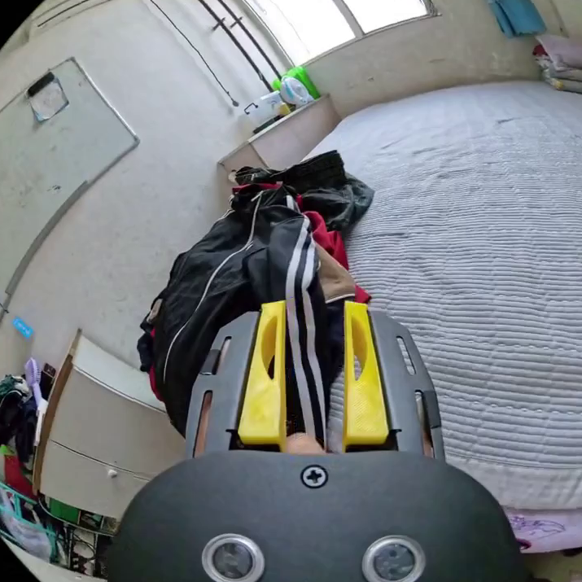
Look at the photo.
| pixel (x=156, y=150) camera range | 1.17 meters |
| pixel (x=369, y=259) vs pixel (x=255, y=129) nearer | pixel (x=369, y=259) |
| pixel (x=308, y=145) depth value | 1.62 meters |
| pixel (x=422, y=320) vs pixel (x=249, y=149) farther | pixel (x=249, y=149) |
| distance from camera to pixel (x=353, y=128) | 1.25 meters |
